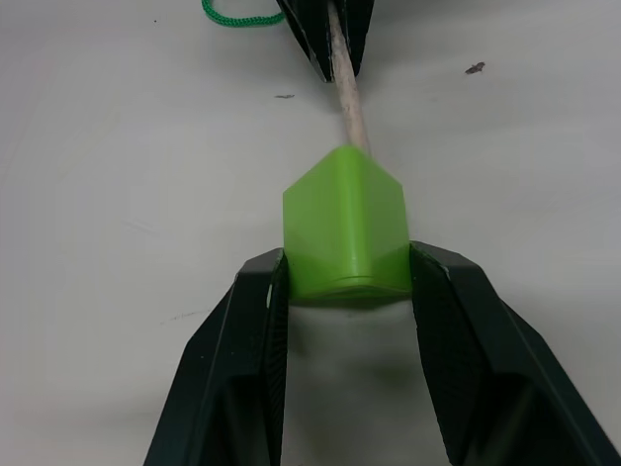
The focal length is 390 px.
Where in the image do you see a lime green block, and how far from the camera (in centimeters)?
(346,226), 8.2 centimeters

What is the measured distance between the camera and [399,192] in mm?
97

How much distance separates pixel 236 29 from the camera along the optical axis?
143 millimetres

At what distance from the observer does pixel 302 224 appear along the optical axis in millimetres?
92

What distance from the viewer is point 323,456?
0.09m

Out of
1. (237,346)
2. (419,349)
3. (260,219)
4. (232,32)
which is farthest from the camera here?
(232,32)

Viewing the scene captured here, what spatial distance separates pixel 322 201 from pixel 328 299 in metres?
0.02

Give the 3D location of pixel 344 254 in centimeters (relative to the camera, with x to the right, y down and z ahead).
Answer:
(0.7, 0.4, 8.0)

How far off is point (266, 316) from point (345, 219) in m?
0.03

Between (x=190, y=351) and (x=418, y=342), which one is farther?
(x=418, y=342)

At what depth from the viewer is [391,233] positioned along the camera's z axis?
0.289 feet

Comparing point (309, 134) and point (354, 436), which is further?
point (309, 134)

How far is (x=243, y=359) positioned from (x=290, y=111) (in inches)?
3.54

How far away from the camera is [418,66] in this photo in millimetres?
126

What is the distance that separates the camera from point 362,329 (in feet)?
0.32

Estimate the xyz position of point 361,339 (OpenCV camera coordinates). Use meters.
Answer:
(0.013, 0.026, 0.096)

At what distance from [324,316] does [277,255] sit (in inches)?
0.88

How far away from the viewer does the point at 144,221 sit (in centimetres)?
11.6
